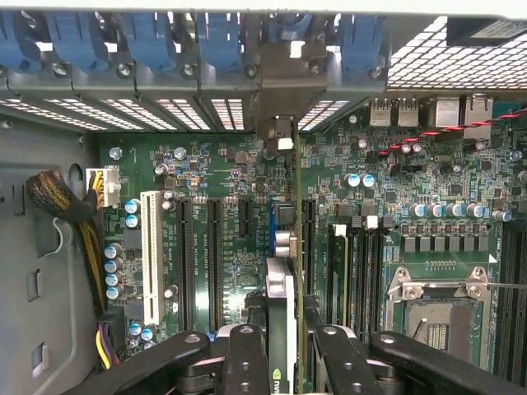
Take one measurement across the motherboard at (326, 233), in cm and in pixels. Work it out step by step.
True size ≈ 27.4 cm
Opposite edges: (104, 224), (501, 241)
Size in pixels = √((501 - 104)² + (241 - 224)²) = 397 px
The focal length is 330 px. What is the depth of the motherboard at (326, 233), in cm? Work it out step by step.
Distance from the camera = focal length · true size / size in pixels = 330 · 27.4 / 397 = 22.8 cm
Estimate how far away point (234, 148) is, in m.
0.213
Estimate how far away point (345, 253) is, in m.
0.190
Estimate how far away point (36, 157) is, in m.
0.158
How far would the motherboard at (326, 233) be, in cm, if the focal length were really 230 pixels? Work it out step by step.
Distance from the camera = focal length · true size / size in pixels = 230 · 27.4 / 397 = 15.9 cm
